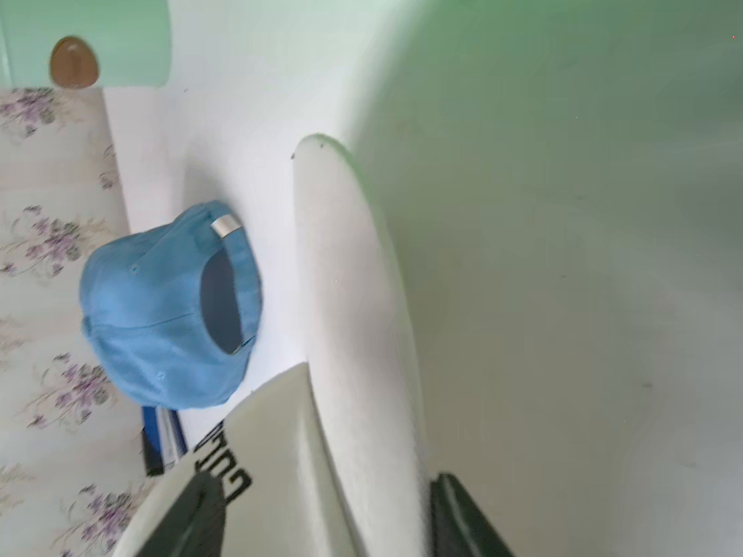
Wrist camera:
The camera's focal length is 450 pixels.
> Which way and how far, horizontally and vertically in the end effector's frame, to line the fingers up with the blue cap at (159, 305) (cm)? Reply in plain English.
Aligning the claw with the blue cap at (159, 305) in the tool frame takes 11.6 cm to the left and 10.0 cm down.
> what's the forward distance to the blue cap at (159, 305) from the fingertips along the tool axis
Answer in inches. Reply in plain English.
Depth-wise, along the approach, the blue cap at (159, 305) lies in front of the fingers by 8.4 in.
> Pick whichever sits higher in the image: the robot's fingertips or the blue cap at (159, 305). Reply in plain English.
In the image, the blue cap at (159, 305) appears higher than the robot's fingertips.
